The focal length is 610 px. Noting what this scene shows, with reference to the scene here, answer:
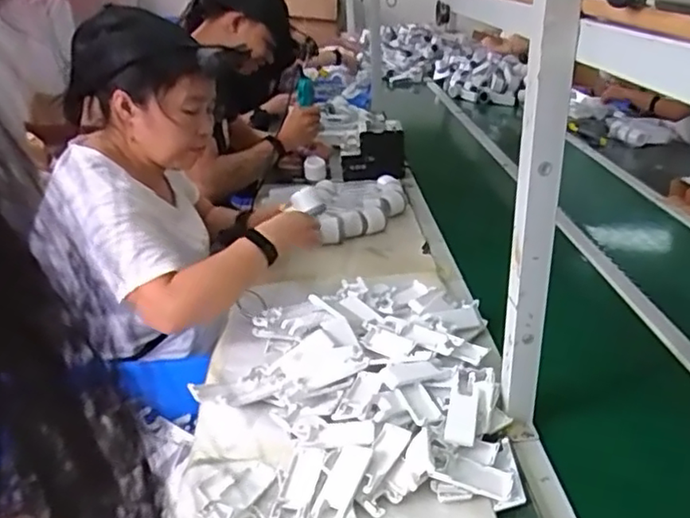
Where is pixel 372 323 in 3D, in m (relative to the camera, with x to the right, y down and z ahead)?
(0.050, 0.104, 0.978)

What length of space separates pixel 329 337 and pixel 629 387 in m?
0.503

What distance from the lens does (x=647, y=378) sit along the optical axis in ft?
3.115

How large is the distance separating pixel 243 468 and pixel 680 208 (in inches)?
53.97

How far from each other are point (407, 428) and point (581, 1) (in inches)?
21.10

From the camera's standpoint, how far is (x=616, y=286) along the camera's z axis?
114.7 centimetres

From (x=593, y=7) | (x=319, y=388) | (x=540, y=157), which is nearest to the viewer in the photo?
(x=593, y=7)

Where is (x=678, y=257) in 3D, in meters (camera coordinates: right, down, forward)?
(0.915, -0.006, 1.539)

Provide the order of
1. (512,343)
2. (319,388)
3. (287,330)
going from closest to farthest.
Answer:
(512,343)
(319,388)
(287,330)

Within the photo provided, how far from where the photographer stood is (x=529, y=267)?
72.1 centimetres

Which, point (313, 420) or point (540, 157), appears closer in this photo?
point (540, 157)

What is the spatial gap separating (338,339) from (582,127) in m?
1.714

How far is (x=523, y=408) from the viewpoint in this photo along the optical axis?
2.583 ft

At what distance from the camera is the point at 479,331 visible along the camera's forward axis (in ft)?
3.271

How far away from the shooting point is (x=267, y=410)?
0.840 meters

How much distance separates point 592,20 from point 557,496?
541mm

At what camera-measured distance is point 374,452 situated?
2.470 feet

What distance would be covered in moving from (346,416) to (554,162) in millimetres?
415

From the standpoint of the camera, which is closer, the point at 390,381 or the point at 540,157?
the point at 540,157

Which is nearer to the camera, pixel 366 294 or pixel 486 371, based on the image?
pixel 486 371

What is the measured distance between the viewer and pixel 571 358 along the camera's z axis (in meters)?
1.051

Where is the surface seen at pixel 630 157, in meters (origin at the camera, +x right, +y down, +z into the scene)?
(1.003, -0.357, 2.010)

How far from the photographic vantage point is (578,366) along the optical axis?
1.026m
